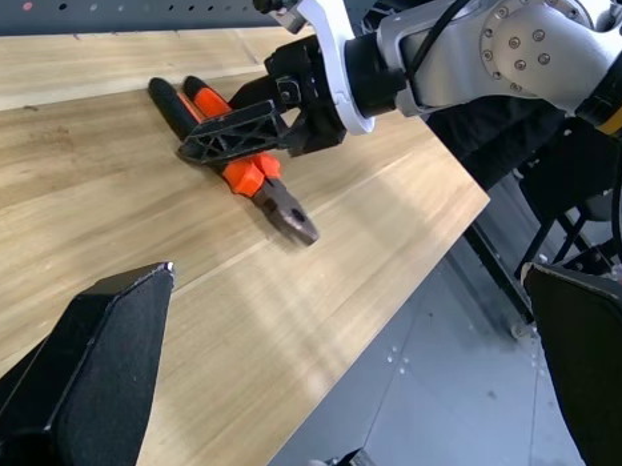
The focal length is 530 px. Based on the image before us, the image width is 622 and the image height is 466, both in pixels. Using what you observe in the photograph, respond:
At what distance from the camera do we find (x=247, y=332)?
30.6 cm

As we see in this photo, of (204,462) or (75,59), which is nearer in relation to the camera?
(204,462)

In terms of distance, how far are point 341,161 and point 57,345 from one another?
0.430m

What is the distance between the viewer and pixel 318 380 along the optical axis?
31.6cm

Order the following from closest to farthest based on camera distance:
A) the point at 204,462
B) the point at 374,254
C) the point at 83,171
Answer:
the point at 204,462 → the point at 83,171 → the point at 374,254

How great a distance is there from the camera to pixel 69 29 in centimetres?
36.0

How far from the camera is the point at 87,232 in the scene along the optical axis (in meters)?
0.282

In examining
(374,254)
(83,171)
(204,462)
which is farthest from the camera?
(374,254)

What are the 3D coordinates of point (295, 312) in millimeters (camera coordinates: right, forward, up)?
(-11, 338, -51)

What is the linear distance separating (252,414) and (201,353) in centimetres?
4.2

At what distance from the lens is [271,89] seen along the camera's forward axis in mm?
336

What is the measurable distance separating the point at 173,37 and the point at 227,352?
0.280 m

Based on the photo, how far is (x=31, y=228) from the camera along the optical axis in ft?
0.867

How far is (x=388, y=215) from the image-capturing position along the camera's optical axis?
1.571ft

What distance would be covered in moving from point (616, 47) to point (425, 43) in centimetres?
9.3

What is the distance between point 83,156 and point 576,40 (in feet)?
0.890

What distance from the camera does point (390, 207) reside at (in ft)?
1.608

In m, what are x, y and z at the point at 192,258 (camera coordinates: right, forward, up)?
(-0.071, 0.314, -0.016)

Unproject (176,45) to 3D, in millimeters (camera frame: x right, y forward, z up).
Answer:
(-109, 431, 152)

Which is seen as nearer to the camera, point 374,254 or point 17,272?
point 17,272

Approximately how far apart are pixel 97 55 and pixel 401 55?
0.209 metres

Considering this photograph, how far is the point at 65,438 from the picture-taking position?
0.060 metres
